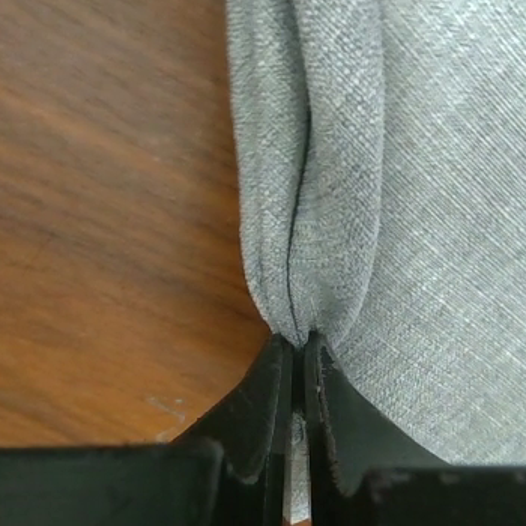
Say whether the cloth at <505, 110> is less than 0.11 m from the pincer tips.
Yes.
